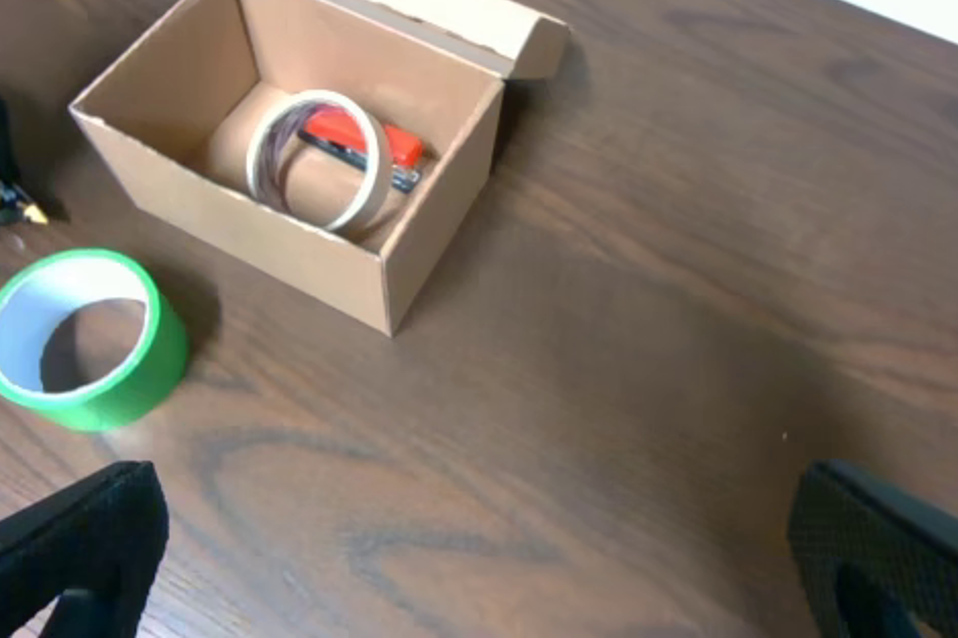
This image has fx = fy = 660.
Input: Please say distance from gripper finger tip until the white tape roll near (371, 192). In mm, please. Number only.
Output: 312
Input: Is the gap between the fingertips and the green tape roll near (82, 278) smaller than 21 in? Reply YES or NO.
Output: YES.
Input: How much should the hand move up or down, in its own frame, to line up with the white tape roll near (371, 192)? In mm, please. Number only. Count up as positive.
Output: -50
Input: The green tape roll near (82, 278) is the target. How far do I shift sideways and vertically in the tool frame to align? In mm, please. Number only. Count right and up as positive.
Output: [-222, -88]
